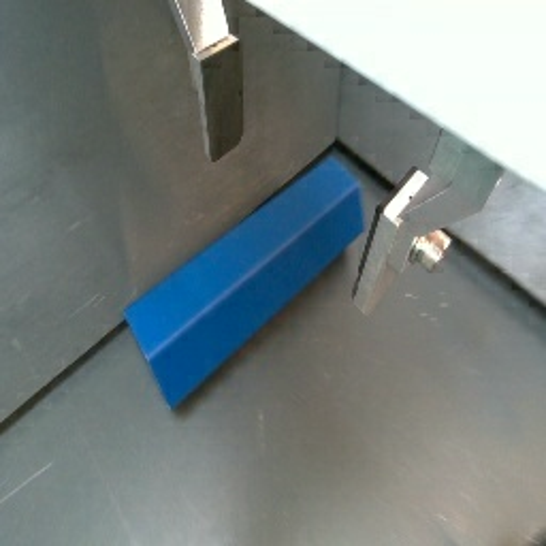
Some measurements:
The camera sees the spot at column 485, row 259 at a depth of 0.24 m.
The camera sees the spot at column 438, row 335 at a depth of 0.22 m.
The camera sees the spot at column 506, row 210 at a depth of 0.23 m.
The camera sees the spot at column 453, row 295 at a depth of 0.23 m.
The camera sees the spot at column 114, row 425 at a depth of 0.18 m.
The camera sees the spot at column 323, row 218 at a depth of 0.20 m.
